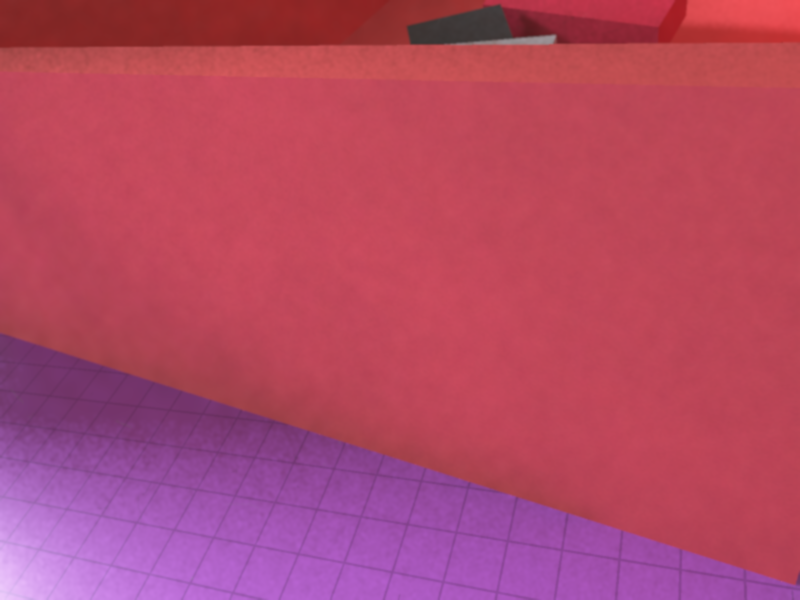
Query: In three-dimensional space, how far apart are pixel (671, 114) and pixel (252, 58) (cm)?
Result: ~8.0 cm
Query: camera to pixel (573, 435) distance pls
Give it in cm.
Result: ~16.0 cm
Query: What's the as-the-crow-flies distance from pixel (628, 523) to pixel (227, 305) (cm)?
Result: ~11.7 cm
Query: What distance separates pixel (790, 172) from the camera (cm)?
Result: ~9.6 cm
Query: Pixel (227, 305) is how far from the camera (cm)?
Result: ~19.4 cm
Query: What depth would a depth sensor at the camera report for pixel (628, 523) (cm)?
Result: ~17.4 cm
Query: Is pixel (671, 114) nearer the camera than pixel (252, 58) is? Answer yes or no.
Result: yes
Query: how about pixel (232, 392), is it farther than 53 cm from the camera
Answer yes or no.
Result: no
